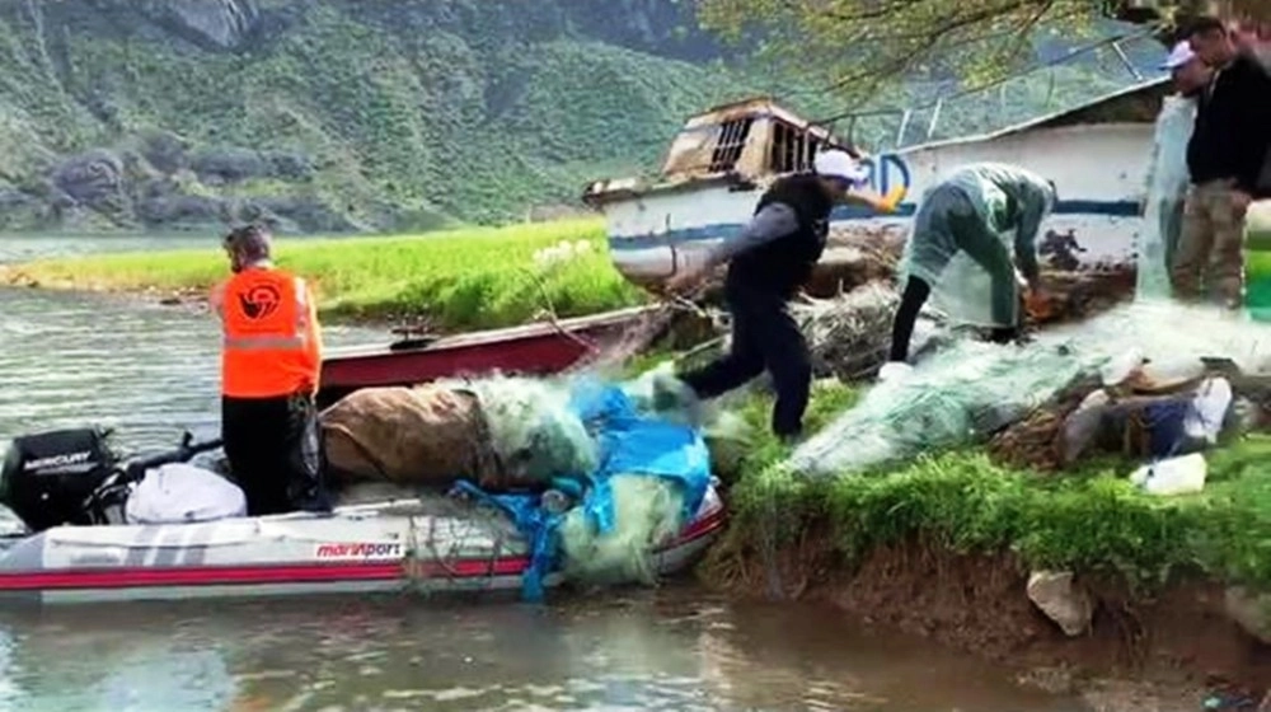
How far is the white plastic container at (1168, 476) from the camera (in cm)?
804.7
